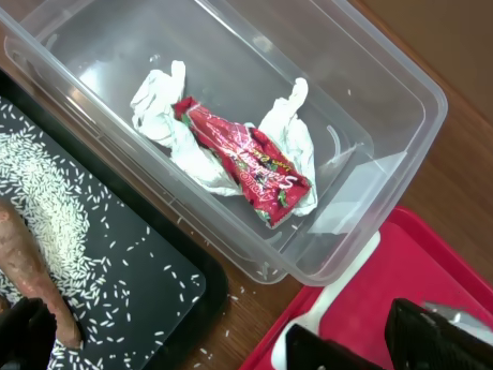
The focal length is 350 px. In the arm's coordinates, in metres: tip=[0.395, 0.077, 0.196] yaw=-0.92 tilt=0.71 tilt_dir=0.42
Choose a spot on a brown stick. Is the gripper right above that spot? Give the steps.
Brown stick: pixel (17, 252)
Spot straight below the gripper: (168, 290)
Offset right in the picture ≈ -0.111 m
Offset up in the picture ≈ 0.026 m
Picture right, in the arm's axes = (cos(yaw), sin(yaw)) = (cos(-0.92), sin(-0.92)) = (0.606, -0.796)
Picture up, in the arm's axes = (-sin(yaw), cos(yaw)) = (0.796, 0.606)
Move = offset right · picture right + offset up · picture up = -0.111 · (0.606, -0.796) + 0.026 · (0.796, 0.606) = (-0.047, 0.104) m
New position = tip + move = (0.395, 0.077) + (-0.047, 0.104) = (0.348, 0.181) m
Length of the move = √((-0.047)² + 0.104²) = 0.114 m
Lined up (within 0.02 m)? 0.114 ≥ 0.02, so no
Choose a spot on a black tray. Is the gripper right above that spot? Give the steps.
Black tray: pixel (199, 290)
Spot straight below the gripper: (168, 290)
Offset right in the picture ≈ 0.026 m
Offset up in the picture ≈ 0.000 m
Picture right, in the arm's axes = (cos(yaw), sin(yaw)) = (cos(-0.92), sin(-0.92)) = (0.606, -0.796)
Picture up, in the arm's axes = (-sin(yaw), cos(yaw)) = (0.796, 0.606)
Move = offset right · picture right + offset up · picture up = 0.026 · (0.606, -0.796) + 0.000 · (0.796, 0.606) = (0.016, -0.021) m
New position = tip + move = (0.395, 0.077) + (0.016, -0.021) = (0.411, 0.056) m
Length of the move = √(0.016² + (-0.021)²) = 0.026 m
Lined up (within 0.02 m)? 0.026 ≥ 0.02, so no
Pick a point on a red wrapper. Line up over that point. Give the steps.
Red wrapper: pixel (247, 161)
Spot straight below the gripper: (168, 290)
Offset right in the picture ≈ 0.060 m
Offset up in the picture ≈ 0.108 m
Picture right, in the arm's axes = (cos(yaw), sin(yaw)) = (cos(-0.92), sin(-0.92)) = (0.606, -0.796)
Picture up, in the arm's axes = (-sin(yaw), cos(yaw)) = (0.796, 0.606)
Move = offset right · picture right + offset up · picture up = 0.060 · (0.606, -0.796) + 0.108 · (0.796, 0.606) = (0.122, 0.018) m
New position = tip + move = (0.395, 0.077) + (0.122, 0.018) = (0.517, 0.095) m
Length of the move = √(0.122² + 0.018²) = 0.123 m
Lined up before moving (within 0.02 m)? 0.123 ≥ 0.02, so no
